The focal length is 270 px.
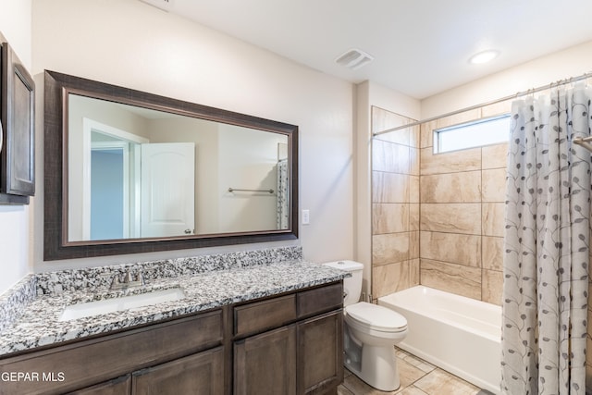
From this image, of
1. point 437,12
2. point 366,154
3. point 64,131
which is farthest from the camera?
point 366,154

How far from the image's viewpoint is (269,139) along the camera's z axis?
2016 millimetres

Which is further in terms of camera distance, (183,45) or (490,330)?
(490,330)

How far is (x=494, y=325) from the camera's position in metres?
2.28

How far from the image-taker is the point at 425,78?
2.44m

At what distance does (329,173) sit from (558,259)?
5.08 ft

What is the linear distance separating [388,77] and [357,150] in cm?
70

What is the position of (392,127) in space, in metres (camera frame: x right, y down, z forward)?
(0.97, -0.71, 2.68)

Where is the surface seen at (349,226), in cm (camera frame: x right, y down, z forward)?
(50, 27, 250)

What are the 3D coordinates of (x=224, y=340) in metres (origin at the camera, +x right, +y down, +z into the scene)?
(-0.34, 0.68, 1.26)

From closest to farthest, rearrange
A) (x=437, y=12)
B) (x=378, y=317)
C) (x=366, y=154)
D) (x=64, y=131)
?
(x=64, y=131)
(x=437, y=12)
(x=378, y=317)
(x=366, y=154)

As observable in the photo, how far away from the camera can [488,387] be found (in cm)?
188

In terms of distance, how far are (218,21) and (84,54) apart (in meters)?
0.78

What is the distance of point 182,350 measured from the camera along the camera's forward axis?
1144 mm

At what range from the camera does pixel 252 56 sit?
6.35 feet

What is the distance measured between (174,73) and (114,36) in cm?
32

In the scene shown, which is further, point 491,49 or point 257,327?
point 491,49

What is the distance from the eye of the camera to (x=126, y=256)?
146 centimetres

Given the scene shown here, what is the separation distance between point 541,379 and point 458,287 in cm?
119

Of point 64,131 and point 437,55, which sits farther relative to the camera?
point 437,55

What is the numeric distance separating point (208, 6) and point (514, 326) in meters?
2.64

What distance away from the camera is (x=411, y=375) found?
2055 mm

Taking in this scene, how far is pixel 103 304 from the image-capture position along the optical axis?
1.27 metres
